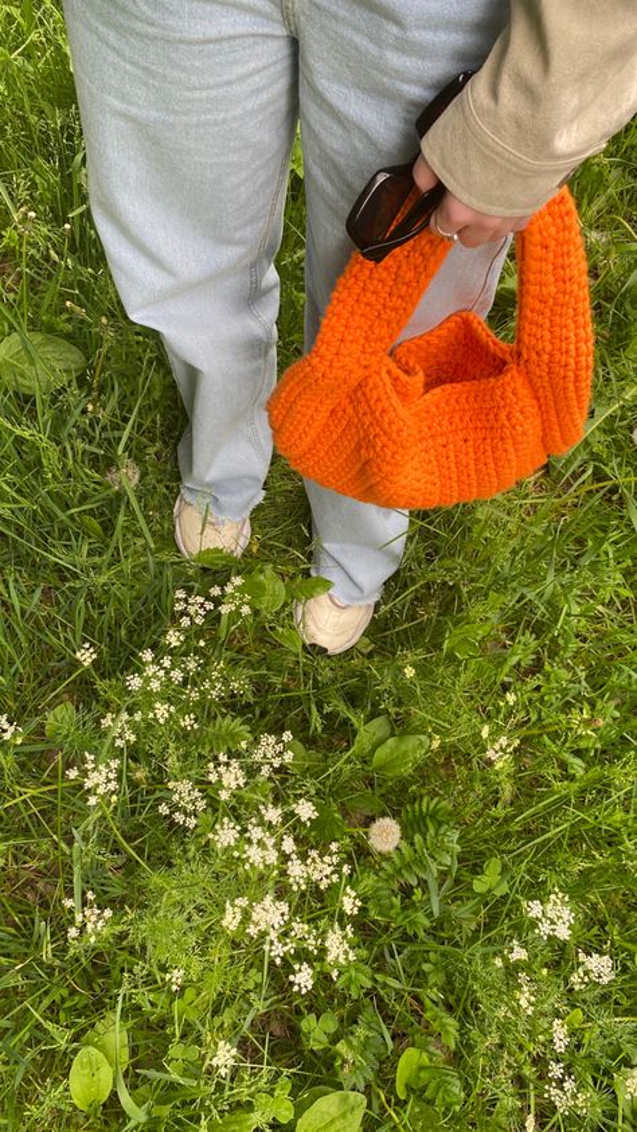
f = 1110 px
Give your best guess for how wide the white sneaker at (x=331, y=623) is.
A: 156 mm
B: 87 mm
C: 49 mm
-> B
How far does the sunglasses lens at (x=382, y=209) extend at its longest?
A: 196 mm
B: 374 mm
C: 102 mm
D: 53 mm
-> D
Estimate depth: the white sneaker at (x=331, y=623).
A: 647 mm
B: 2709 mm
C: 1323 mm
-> C
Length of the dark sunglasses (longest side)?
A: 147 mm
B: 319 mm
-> A
